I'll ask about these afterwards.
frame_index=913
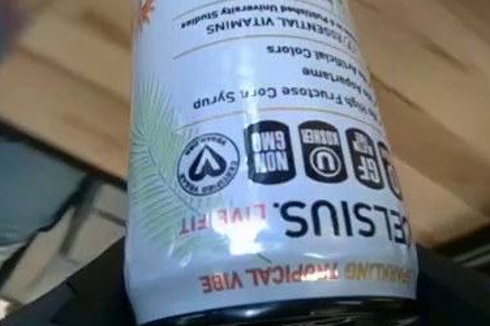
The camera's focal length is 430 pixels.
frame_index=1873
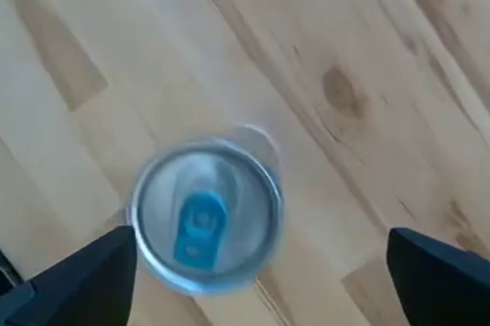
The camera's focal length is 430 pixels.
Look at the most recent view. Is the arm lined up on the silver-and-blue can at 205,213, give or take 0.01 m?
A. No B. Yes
A
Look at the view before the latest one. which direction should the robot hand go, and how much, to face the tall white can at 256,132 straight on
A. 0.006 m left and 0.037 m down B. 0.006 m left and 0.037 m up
B
